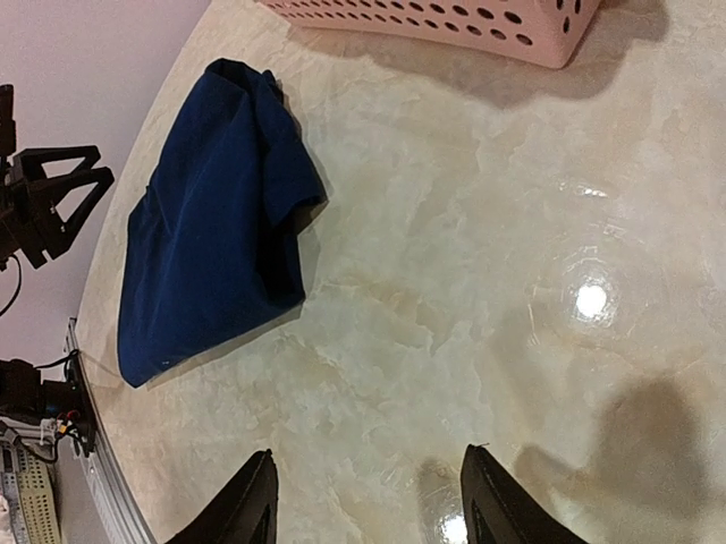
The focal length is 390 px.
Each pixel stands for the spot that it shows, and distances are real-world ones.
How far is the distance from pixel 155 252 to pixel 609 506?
37.8cm

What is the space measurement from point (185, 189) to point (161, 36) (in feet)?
1.671

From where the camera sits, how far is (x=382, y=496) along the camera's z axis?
16.4 centimetres

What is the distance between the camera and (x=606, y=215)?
0.440 feet

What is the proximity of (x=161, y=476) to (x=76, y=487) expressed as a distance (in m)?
0.406

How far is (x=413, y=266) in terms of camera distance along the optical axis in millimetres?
185

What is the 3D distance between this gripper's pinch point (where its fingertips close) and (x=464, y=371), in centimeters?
7.7

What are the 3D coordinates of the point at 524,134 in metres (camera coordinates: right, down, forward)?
(0.075, -0.064, 0.163)

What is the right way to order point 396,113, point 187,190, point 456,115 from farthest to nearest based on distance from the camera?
point 187,190, point 396,113, point 456,115

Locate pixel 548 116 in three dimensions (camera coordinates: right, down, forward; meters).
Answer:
(0.086, -0.072, 0.157)

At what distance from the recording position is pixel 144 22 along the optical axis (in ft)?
1.730

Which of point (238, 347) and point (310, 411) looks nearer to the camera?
point (310, 411)

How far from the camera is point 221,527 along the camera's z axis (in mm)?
58

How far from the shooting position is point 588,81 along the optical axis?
0.147 meters

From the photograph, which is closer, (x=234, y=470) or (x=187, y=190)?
(x=234, y=470)

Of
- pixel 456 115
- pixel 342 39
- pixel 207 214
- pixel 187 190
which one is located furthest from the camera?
pixel 187 190

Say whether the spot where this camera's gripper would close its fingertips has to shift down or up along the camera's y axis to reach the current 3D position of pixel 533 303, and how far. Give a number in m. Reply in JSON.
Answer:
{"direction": "up", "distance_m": 0.039}

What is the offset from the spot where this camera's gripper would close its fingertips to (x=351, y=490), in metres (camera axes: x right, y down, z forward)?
(-0.008, 0.059, 0.082)

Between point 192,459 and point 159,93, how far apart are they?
0.587 metres

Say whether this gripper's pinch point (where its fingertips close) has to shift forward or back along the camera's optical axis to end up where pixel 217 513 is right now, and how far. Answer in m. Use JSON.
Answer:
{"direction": "back", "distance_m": 0.031}

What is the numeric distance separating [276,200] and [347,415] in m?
0.131

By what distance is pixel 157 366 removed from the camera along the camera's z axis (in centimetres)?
27.7

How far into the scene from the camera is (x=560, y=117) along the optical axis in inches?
6.04

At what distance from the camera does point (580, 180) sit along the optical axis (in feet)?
0.472

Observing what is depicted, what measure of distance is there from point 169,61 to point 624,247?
767 millimetres

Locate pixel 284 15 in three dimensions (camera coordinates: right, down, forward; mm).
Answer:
(-72, -229, 290)
